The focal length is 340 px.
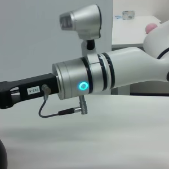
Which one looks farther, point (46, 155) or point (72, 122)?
point (72, 122)

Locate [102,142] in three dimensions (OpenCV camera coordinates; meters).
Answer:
(0.031, 0.103, 0.609)

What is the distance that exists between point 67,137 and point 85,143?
0.135ft

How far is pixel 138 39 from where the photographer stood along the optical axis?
190.1 cm

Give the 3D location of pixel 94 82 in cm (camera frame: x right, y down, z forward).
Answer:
(1.4, -0.3, 48.0)

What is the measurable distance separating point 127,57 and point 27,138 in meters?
0.255

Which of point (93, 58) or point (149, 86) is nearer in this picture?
point (93, 58)

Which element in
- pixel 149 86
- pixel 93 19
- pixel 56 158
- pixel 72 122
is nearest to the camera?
pixel 93 19

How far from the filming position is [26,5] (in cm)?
81.3

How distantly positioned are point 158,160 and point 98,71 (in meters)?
0.182

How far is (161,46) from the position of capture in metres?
0.514

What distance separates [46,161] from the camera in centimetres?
54.8

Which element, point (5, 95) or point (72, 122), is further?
point (72, 122)

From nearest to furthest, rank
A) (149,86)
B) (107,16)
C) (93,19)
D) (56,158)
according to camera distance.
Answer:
1. (93,19)
2. (56,158)
3. (107,16)
4. (149,86)

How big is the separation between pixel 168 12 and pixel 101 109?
7.084ft

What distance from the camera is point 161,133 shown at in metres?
0.641

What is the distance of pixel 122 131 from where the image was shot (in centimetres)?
65.4

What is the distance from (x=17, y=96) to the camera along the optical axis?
1.554 ft

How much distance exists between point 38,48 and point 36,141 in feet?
0.986

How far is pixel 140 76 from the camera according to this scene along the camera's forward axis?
0.495 m

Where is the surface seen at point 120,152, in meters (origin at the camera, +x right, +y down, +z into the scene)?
(0.060, 0.112, 0.577)

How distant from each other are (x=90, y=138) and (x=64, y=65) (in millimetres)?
192

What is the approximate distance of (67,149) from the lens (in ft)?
1.925
